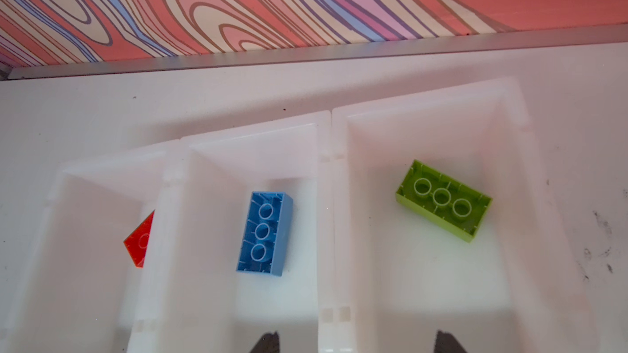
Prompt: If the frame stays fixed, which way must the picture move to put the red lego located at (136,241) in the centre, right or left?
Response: Right.

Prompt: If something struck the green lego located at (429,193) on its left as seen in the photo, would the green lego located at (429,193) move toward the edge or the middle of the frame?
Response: The edge.

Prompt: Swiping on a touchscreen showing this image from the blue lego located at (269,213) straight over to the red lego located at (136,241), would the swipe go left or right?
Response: Left.

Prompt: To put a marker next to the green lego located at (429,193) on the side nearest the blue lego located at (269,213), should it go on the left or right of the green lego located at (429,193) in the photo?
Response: Left.

